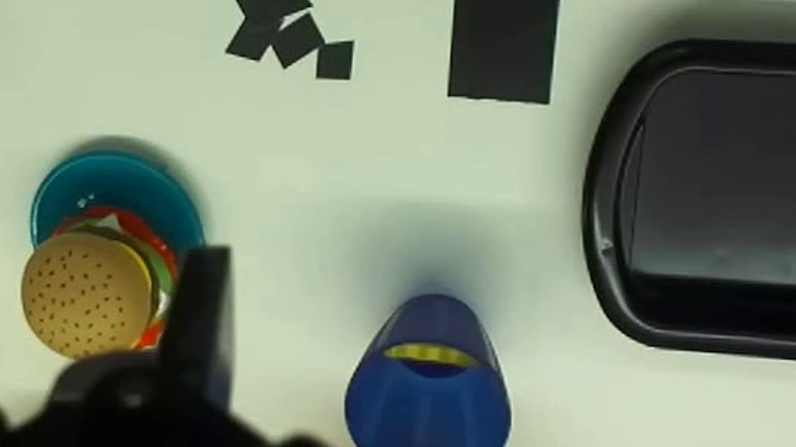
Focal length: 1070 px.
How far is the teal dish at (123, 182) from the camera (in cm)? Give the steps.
Physical size ≈ 9.2 cm
Edges: (37, 191), (199, 211)
Size in the image = √((199 − 37)² + (211 − 191)²) = 163 px
Distance = focal length × physical size ÷ size in the image = 1070 × 9.2 ÷ 163 = 60.4 cm
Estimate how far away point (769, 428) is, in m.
0.560
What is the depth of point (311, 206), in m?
0.573
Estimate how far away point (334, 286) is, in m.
0.584
